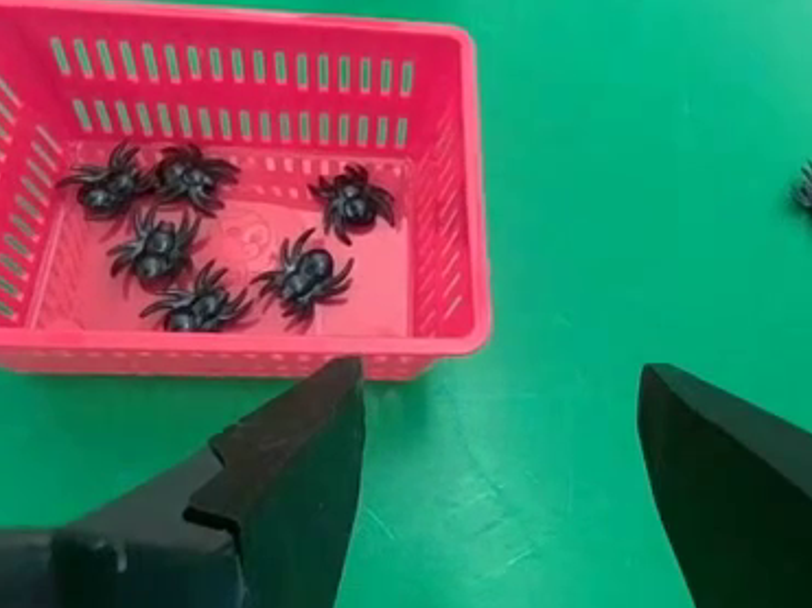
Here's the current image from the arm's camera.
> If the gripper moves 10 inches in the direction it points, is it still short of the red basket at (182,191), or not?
no
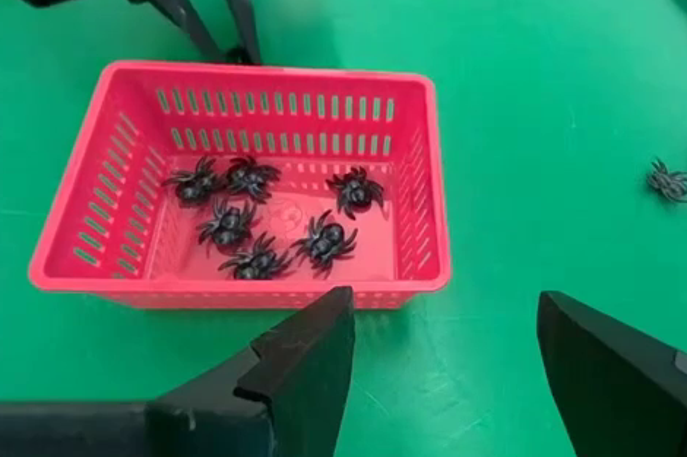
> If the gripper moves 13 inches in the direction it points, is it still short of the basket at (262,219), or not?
no
